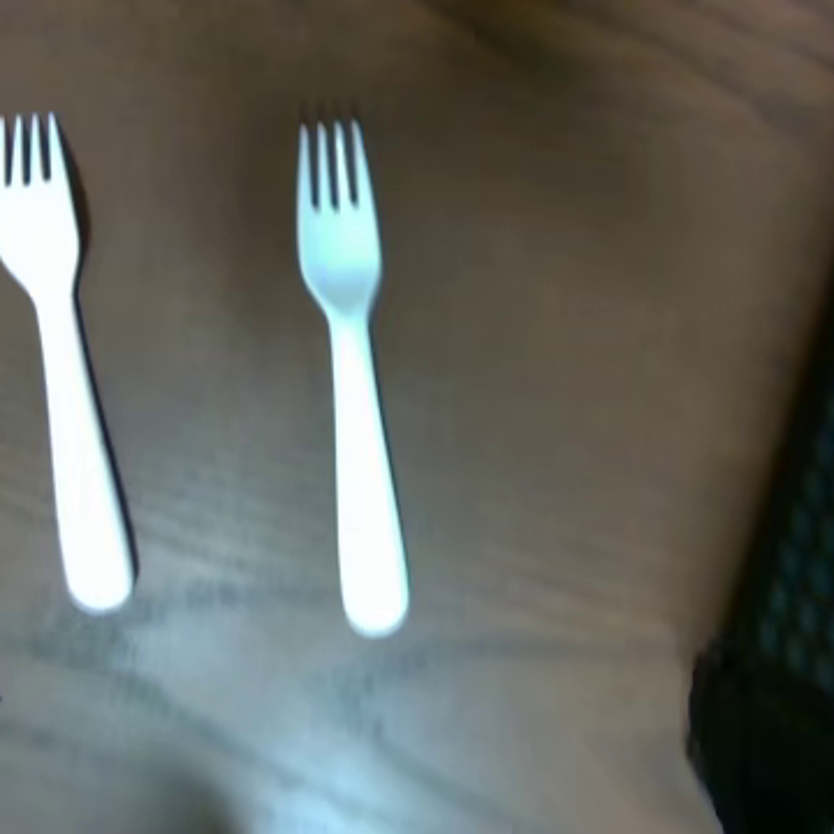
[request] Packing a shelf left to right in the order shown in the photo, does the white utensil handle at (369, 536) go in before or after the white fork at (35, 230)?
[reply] after
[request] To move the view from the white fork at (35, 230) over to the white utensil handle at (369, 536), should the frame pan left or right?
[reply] right
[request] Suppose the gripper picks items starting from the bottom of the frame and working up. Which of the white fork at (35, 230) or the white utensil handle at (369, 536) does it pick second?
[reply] the white fork
